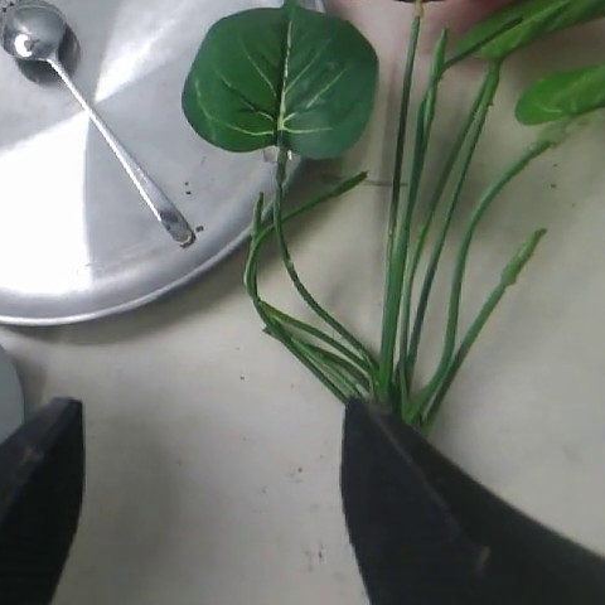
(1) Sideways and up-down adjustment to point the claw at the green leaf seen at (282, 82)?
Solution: Needs 1.1 inches right and 2.3 inches up to point at the green leaf seen at (282, 82).
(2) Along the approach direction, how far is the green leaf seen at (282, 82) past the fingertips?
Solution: Close to 6.2 inches.
